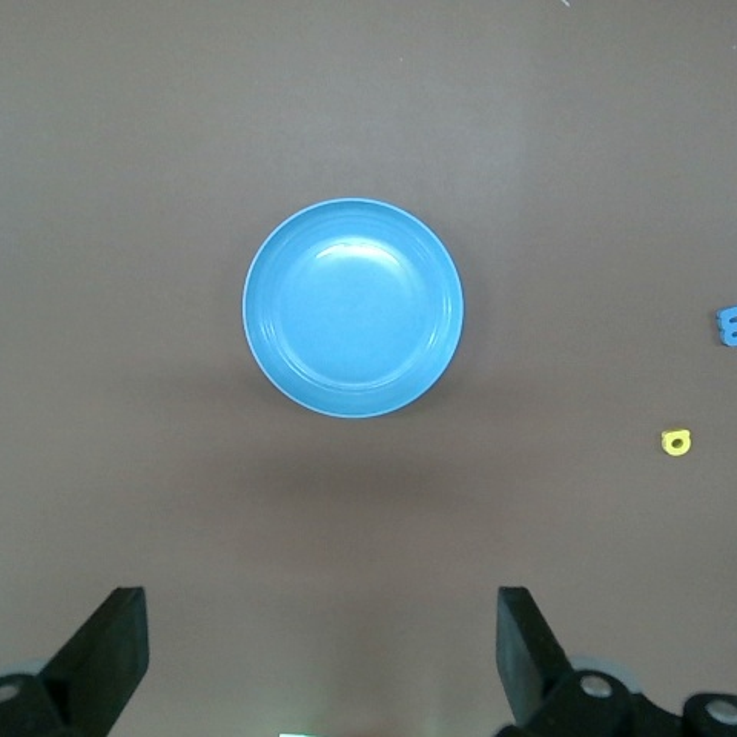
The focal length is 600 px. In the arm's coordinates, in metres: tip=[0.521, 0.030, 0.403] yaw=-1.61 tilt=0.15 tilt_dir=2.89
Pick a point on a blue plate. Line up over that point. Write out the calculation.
Blue plate: pixel (350, 290)
Spot straight below the gripper: (363, 340)
Error right in the image ≈ -0.011 m
Error up in the image ≈ 0.046 m
Image right, in the arm's axes = (cos(yaw), sin(yaw)) = (cos(-1.61), sin(-1.61)) = (-0.039, -0.999)
Image up, in the arm's axes = (-sin(yaw), cos(yaw)) = (0.999, -0.039)
Move = error right × image right + error up × image up = -0.011 × (-0.039, -0.999) + 0.046 × (0.999, -0.039) = (0.046, 0.009) m
Target = tip + move = (0.521, 0.030) + (0.046, 0.009) = (0.567, 0.039) m
Distance to move = √(0.046² + 0.009²) = 0.047 m
Lined up before moving (within 0.02 m)? 0.047 ≥ 0.02, so no
